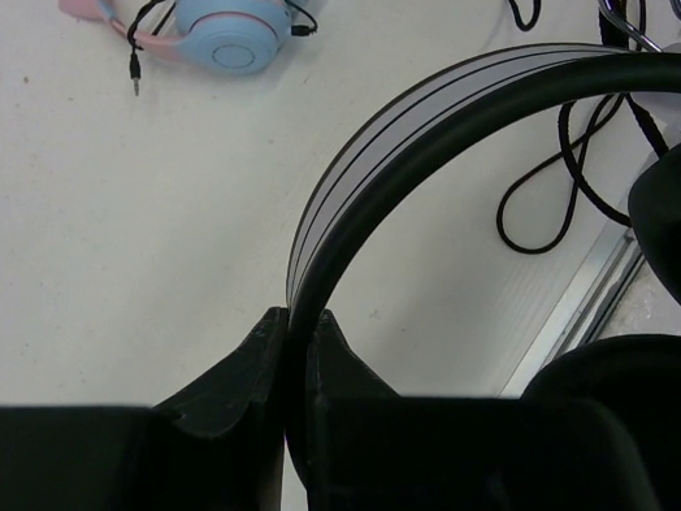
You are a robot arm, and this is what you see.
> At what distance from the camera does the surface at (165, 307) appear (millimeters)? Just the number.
415
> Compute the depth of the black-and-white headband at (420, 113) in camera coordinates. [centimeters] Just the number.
11.4
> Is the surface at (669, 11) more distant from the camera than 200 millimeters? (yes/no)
yes
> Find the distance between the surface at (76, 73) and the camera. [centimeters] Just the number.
43.8
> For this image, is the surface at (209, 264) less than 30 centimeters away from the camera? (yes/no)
no
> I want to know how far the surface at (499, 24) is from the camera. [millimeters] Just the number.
433
